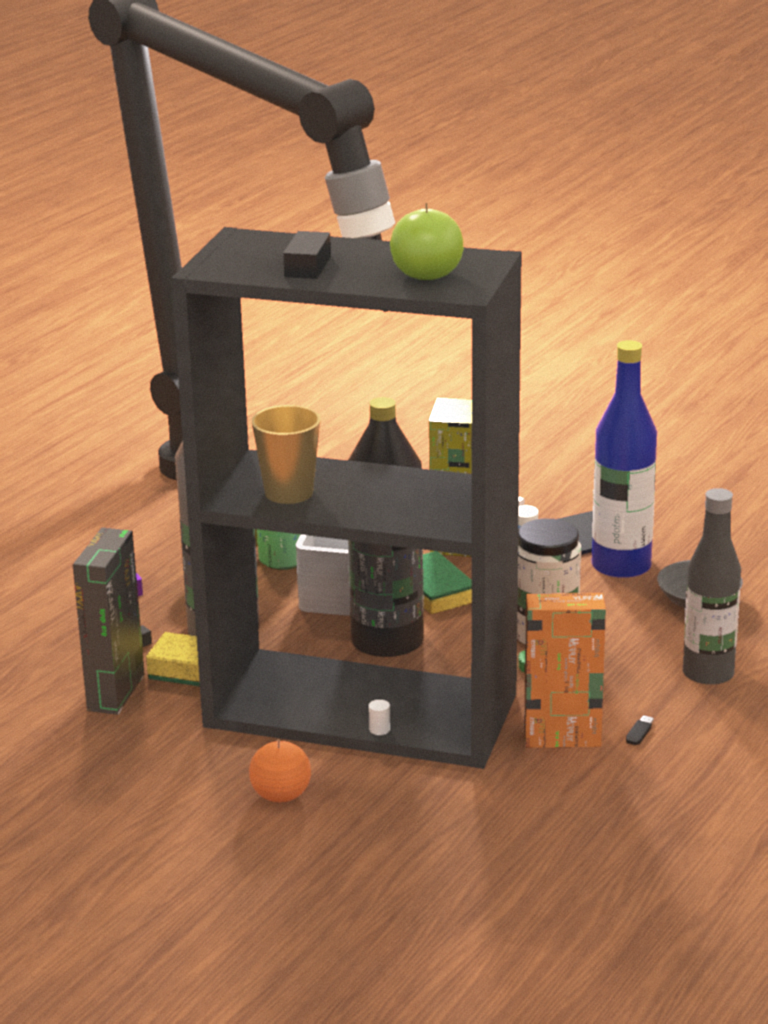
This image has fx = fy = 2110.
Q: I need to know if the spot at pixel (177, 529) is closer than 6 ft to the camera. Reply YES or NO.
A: NO
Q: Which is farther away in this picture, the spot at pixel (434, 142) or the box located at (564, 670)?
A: I think the spot at pixel (434, 142).
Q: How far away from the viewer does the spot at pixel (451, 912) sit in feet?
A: Around 6.8 ft.
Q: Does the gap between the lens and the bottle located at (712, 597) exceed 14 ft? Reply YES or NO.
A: NO
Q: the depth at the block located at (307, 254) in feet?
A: Approximately 6.9 ft.
